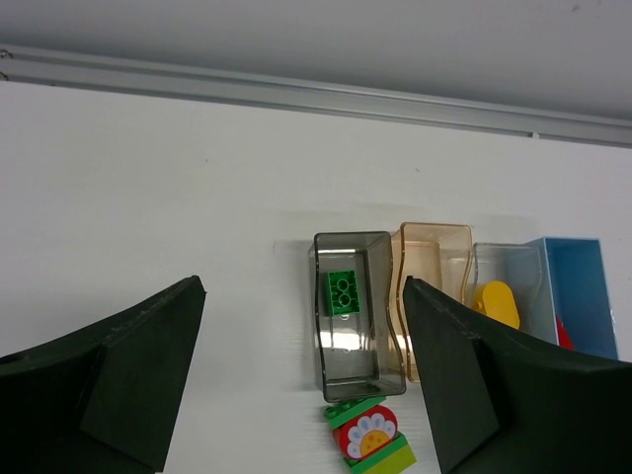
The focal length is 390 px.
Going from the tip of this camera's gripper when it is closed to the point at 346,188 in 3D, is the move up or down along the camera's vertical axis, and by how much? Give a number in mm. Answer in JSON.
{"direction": "up", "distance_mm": 79}

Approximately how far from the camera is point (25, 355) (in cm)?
7.9

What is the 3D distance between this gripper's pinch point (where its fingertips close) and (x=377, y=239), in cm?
28.2

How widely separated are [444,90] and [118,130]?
1.405ft

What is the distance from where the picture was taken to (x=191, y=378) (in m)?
0.395

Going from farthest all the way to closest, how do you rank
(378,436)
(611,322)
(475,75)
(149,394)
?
(475,75) > (611,322) > (378,436) > (149,394)

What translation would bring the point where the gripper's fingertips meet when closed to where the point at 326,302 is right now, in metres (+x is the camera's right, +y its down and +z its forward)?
(0.014, 0.055, 0.287)

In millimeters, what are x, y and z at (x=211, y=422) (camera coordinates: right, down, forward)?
(-109, 187, 389)

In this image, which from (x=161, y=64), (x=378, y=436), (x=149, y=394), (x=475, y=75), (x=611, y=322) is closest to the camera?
(x=149, y=394)

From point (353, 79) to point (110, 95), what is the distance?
30.2 centimetres

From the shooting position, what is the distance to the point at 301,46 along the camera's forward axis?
18.19 inches

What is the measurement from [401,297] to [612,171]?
1.301ft

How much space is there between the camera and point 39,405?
63 mm

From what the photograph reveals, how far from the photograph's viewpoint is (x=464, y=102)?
21.32 inches

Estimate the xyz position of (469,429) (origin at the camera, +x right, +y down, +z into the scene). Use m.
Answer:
(0.034, 0.043, 0.086)

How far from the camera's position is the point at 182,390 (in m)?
0.129

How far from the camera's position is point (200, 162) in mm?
451

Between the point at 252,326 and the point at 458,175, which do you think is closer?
the point at 252,326

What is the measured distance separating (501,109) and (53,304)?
0.611 m

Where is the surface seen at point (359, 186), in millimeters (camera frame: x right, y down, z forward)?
(50, -63, 479)

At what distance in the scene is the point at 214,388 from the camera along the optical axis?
1.301ft

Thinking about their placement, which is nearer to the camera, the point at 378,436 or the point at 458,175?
the point at 378,436

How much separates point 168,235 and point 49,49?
26.9 cm

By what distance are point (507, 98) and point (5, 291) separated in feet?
2.180

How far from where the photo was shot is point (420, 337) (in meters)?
0.126

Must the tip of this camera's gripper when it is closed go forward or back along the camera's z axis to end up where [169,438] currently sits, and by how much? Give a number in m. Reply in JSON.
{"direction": "back", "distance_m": 0.031}
